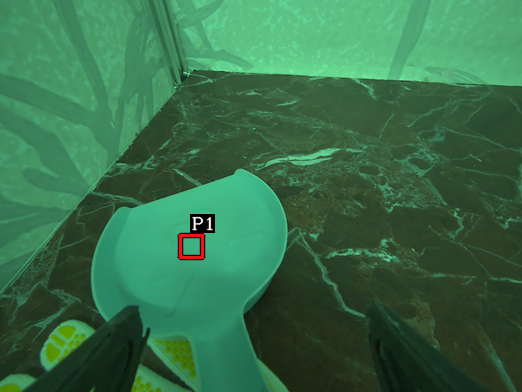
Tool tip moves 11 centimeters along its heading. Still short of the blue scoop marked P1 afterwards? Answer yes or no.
No.
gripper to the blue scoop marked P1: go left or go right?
left
